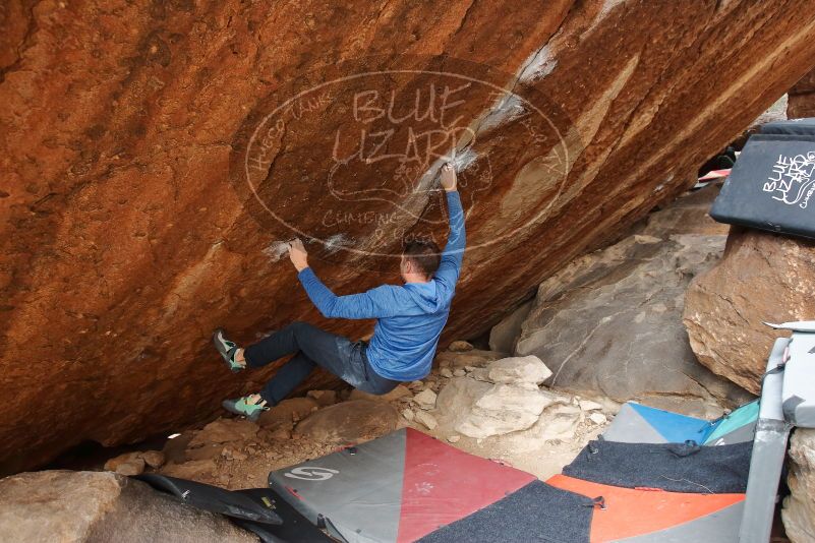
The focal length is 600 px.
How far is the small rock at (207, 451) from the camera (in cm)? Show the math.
Edges: (186, 457), (223, 448)
Physical size ≈ 23.0 cm
Size in pixels = √((223 − 186)² + (457 − 448)²) = 38 px
Distance = focal length × physical size / size in pixels = 600 × 23.0 / 38 = 363.2 cm
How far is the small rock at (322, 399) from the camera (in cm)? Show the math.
Edges: (306, 397), (338, 396)
Physical size ≈ 22.9 cm
Size in pixels = √((338 − 306)² + (397 − 396)²) = 32 px
Distance = focal length × physical size / size in pixels = 600 × 22.9 / 32 = 429.4 cm
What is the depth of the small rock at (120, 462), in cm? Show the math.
Edges: (103, 465), (143, 461)
Physical size ≈ 23.2 cm
Size in pixels = √((143 − 103)² + (465 − 461)²) = 40 px
Distance = focal length × physical size / size in pixels = 600 × 23.2 / 40 = 348.0 cm
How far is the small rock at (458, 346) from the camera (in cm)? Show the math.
Edges: (447, 347), (473, 346)
Physical size ≈ 23.4 cm
Size in pixels = √((473 − 447)² + (347 − 346)²) = 26 px
Distance = focal length × physical size / size in pixels = 600 × 23.4 / 26 = 540.0 cm
